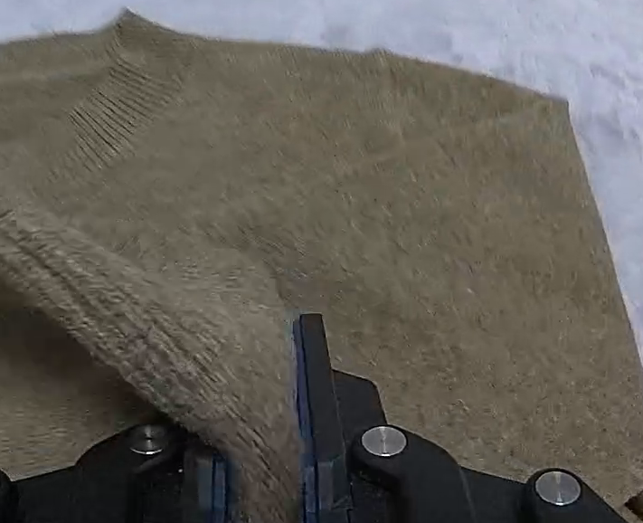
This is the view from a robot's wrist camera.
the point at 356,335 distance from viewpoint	6 inches
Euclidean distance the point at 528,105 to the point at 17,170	8 inches
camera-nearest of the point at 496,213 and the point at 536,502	the point at 536,502
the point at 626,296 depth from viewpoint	7 inches
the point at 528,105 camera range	8 inches
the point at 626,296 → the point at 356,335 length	4 inches
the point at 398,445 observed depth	3 inches
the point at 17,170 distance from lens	7 inches
